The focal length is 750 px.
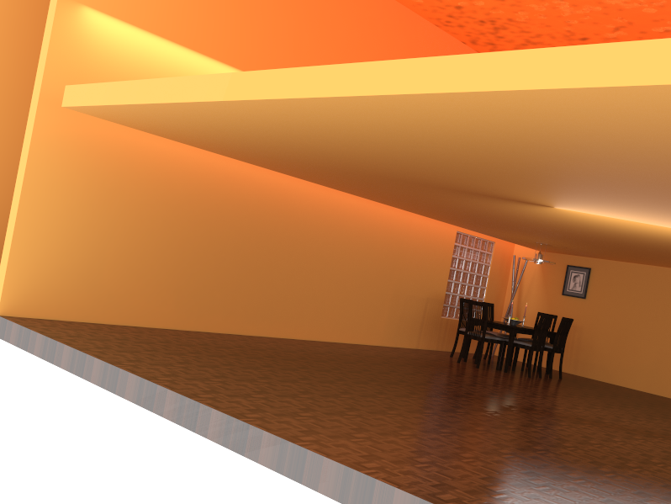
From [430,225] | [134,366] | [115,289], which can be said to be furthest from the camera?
[430,225]

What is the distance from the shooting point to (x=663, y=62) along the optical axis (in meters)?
2.70

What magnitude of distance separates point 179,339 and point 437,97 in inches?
156

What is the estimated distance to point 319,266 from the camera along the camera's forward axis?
8637 mm

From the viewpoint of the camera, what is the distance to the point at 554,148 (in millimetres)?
4053

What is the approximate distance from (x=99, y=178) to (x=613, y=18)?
232 inches

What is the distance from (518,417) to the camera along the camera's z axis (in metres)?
5.81

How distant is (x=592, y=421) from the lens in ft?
20.9

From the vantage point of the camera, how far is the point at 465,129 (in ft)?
13.1

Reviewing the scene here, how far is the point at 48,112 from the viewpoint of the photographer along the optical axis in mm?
6024

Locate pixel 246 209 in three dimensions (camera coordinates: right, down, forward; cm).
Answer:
(-92, -45, 773)

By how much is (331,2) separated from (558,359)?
20.3 ft

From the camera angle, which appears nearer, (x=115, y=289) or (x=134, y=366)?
(x=134, y=366)

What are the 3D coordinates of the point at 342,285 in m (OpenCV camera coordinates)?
(0.08, 0.40, 8.98)

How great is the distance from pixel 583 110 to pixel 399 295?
266 inches

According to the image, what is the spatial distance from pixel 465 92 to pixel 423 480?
5.68 ft

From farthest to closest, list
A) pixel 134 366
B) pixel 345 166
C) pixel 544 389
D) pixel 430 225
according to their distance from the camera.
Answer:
pixel 430 225 → pixel 544 389 → pixel 345 166 → pixel 134 366

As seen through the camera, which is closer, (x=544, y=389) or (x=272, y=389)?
(x=272, y=389)

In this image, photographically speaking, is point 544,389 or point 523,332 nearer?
point 544,389

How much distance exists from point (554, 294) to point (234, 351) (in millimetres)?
6404

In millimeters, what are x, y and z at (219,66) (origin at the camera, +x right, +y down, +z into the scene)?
(-1138, -1815, 7245)

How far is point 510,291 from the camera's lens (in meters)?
11.8

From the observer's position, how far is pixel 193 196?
284 inches
